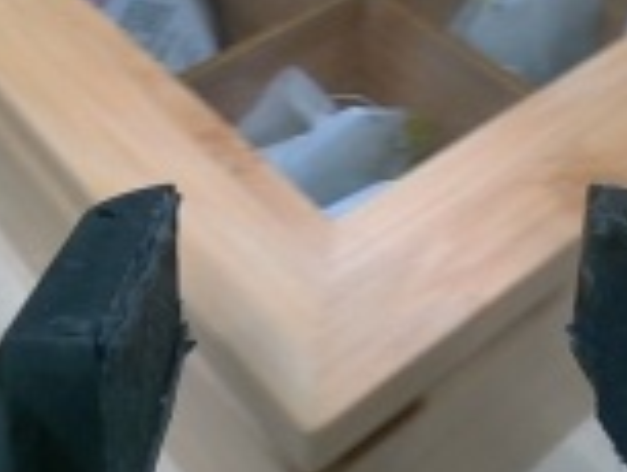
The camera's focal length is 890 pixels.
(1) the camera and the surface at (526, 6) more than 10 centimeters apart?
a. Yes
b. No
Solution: a
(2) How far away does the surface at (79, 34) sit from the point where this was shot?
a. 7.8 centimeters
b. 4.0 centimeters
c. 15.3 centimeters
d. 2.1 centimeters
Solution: c
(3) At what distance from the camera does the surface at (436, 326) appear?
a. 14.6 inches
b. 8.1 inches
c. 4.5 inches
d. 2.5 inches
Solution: c
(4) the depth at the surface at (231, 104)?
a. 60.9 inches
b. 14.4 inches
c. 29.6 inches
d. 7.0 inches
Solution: d
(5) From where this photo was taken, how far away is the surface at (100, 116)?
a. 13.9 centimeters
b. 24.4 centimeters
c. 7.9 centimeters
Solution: a
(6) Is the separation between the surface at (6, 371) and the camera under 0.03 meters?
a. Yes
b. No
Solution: b
